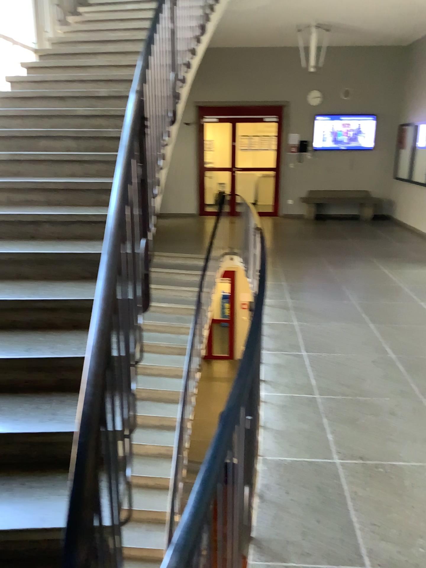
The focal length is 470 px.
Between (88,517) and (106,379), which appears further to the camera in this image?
(106,379)

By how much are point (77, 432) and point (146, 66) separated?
2450mm

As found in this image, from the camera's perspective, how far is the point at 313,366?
11.7ft

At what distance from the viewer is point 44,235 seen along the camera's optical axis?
2.70m

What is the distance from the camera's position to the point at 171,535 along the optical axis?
1.23 metres

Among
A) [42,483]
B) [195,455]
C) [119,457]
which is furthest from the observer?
[42,483]

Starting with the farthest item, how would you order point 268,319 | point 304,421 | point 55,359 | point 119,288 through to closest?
point 268,319 > point 304,421 > point 55,359 > point 119,288

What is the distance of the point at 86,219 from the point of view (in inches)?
107

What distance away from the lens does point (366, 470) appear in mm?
2416

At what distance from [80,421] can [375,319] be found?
397cm

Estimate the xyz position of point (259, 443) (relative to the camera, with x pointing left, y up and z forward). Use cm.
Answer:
(-26, -92, 261)

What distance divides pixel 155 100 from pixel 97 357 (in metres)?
2.06

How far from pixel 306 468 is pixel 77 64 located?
153 inches

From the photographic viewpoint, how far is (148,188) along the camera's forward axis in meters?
2.84

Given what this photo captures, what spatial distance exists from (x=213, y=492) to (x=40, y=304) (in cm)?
141

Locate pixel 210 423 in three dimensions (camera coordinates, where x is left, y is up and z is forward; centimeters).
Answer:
(0, -38, 124)

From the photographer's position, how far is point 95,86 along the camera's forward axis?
410 centimetres

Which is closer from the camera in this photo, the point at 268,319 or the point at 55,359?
the point at 55,359

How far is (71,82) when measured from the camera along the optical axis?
414 centimetres

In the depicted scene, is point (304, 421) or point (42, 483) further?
point (304, 421)

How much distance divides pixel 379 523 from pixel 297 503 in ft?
1.19

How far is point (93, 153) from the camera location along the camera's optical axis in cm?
343

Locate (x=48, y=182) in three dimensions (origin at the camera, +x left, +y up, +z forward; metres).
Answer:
(1.07, 0.63, 3.08)
